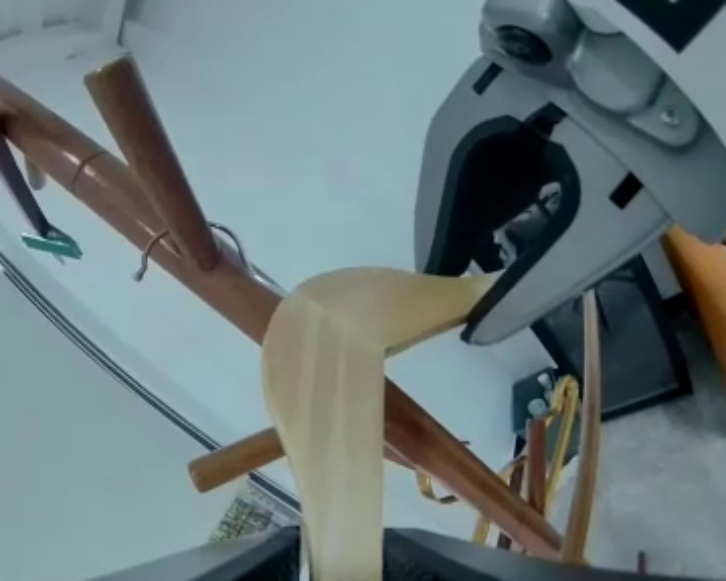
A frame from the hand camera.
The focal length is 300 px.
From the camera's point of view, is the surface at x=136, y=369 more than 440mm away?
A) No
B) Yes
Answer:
B
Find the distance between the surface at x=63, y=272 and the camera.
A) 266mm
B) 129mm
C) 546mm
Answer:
C
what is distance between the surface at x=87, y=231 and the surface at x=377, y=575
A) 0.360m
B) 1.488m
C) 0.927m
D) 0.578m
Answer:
C
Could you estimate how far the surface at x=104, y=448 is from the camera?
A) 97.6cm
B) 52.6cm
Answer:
B
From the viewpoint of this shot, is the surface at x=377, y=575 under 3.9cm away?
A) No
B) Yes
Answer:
A
